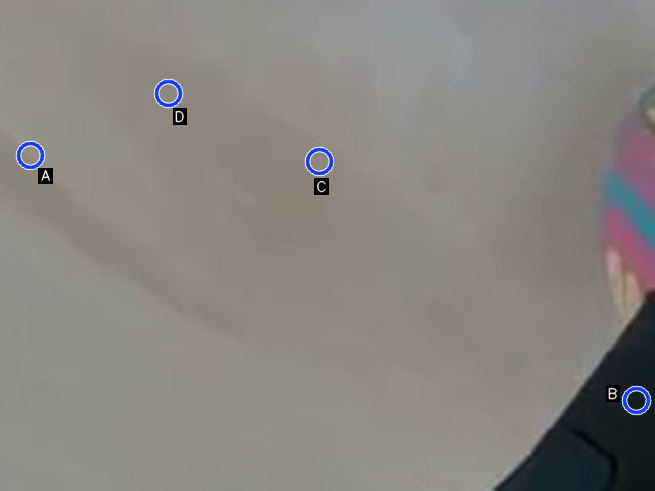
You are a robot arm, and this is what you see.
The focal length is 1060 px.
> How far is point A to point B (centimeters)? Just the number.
27.6
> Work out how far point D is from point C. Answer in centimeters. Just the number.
4.7
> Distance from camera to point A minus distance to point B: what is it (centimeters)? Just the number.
25.3
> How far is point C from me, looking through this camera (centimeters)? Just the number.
33.1
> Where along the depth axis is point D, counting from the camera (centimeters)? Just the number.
32.7
